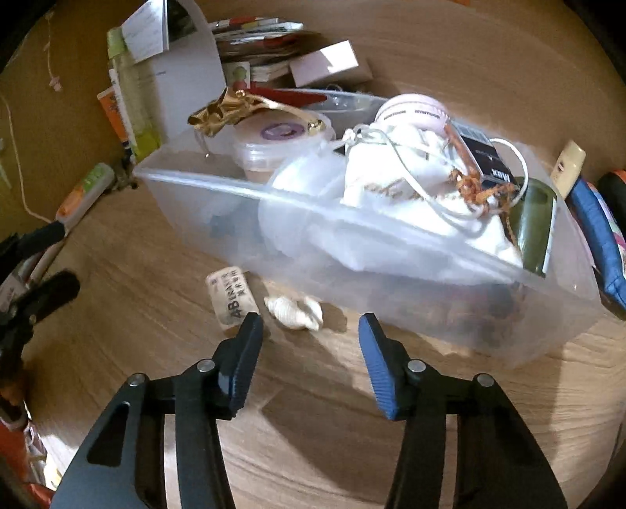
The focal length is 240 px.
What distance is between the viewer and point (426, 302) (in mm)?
95

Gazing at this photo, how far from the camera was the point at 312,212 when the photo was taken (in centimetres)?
8.2

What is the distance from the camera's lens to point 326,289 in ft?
0.41

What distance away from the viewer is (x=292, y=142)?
5.04 inches

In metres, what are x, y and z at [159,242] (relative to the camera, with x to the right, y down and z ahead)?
(-0.125, -0.015, 0.175)

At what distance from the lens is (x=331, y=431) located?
9.5cm

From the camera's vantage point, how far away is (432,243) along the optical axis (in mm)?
68

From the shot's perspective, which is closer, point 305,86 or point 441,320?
point 441,320

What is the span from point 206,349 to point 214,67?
24.5cm

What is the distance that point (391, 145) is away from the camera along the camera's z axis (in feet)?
0.28

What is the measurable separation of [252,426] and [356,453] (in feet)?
0.17

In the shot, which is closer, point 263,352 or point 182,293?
point 263,352

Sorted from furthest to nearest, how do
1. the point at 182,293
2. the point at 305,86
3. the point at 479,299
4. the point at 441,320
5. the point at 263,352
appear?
the point at 305,86
the point at 182,293
the point at 263,352
the point at 441,320
the point at 479,299

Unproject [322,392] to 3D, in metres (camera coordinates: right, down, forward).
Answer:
(0.007, 0.065, 0.108)

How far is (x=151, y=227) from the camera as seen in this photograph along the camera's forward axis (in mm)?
187

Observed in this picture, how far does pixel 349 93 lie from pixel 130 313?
245 millimetres

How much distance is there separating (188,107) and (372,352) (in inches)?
11.76

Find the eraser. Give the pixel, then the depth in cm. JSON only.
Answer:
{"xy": [231, 300], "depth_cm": 13.1}

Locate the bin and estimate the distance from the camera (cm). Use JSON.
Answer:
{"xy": [392, 281], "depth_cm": 9.5}
